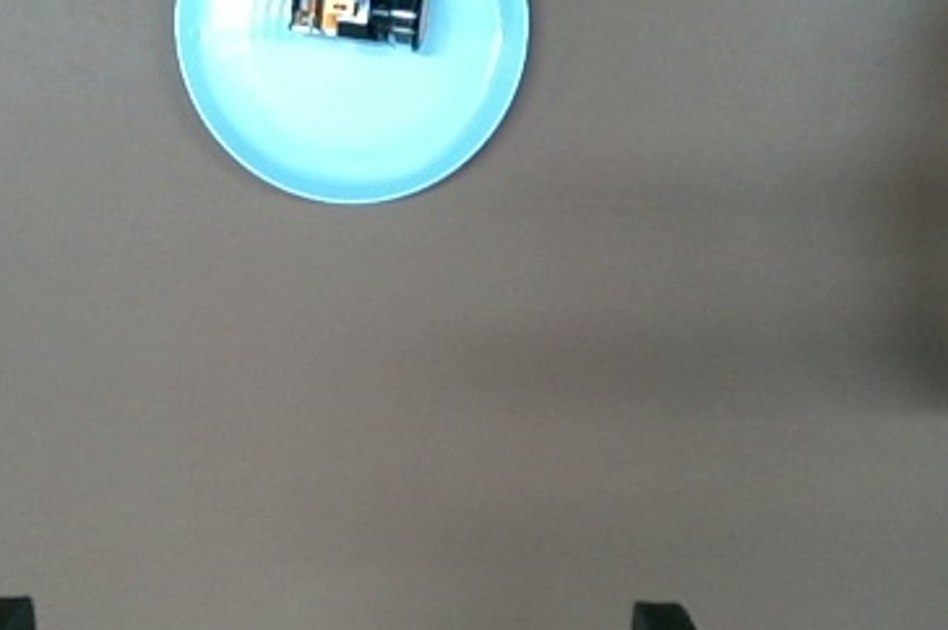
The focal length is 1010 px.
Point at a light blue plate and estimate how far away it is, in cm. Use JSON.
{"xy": [339, 121], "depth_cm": 55.3}
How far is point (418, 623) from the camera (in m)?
0.61
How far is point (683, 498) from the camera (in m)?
0.60
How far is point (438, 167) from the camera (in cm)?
54.9
